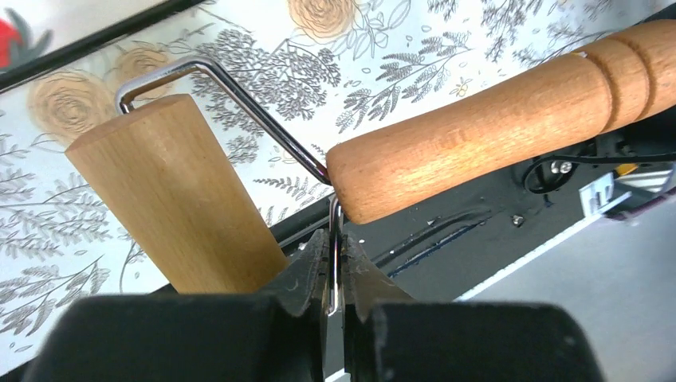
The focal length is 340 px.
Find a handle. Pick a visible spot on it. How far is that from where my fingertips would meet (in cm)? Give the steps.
Where the fingertips would meet: at (334, 238), depth ≈ 14.9 cm
Handle: at (604, 85), depth ≈ 9.9 cm
Ahead = object depth - fingertip depth = 9.9 - 14.9 = -5.0 cm
Right of the fingertips ≈ 8.0 cm
Down from the fingertips ≈ -5.1 cm
Total distance = √(ahead² + right² + down²) = √((-5.0)² + 8.0² + (-5.1)²) = 10.7 cm
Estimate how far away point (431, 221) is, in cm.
26.6
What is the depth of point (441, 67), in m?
0.230
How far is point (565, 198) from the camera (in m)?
0.294
